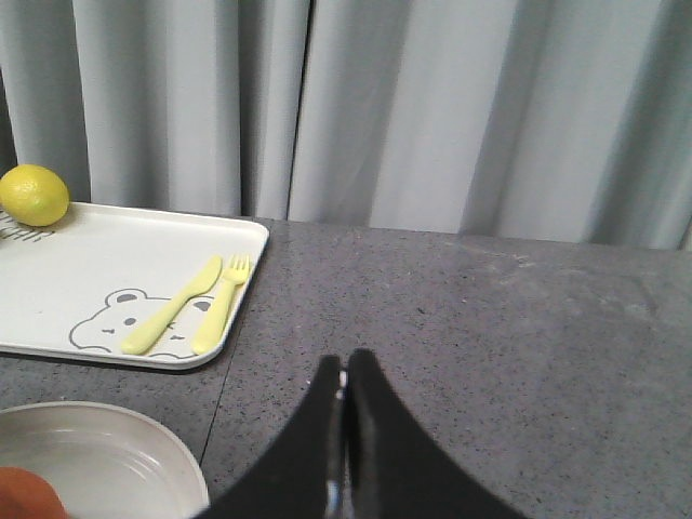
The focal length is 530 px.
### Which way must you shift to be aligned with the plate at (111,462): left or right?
To line up with the plate at (111,462), the gripper must shift left.

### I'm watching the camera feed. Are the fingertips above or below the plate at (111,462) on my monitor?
In the photo, the fingertips are above the plate at (111,462).

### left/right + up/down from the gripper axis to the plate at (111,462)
In the tool frame, pointing the fingers straight at the plate at (111,462) calls for a shift of 5.8 inches to the left and 6.7 inches down.

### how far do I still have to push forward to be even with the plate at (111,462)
Counting only the direction the gripper points, the plate at (111,462) is ahead of the jaw tips by 6.5 inches.

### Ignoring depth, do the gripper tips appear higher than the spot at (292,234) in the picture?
No.

